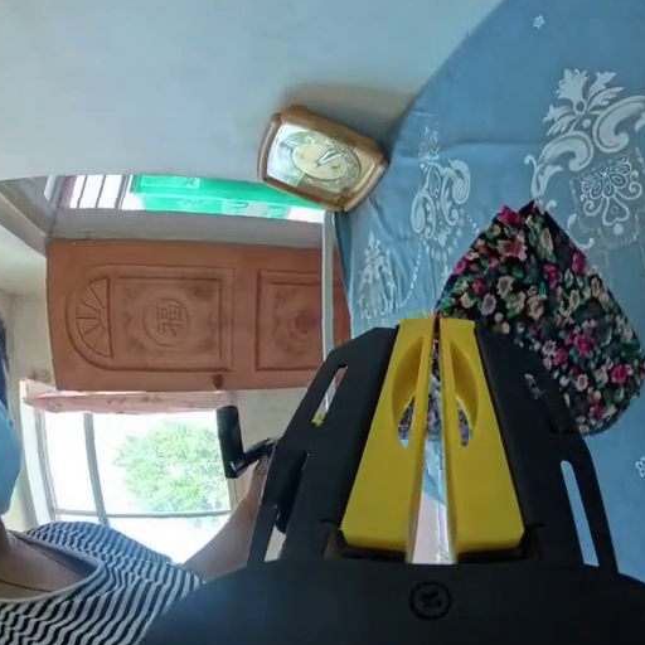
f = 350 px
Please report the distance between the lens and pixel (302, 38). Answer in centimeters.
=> ~53 cm
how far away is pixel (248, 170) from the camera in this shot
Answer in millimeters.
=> ~1022 mm
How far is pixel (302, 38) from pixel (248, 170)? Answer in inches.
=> ~21 in
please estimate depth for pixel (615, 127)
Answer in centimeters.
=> ~23 cm
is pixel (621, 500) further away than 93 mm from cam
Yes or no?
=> yes
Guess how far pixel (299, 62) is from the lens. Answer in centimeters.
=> ~59 cm
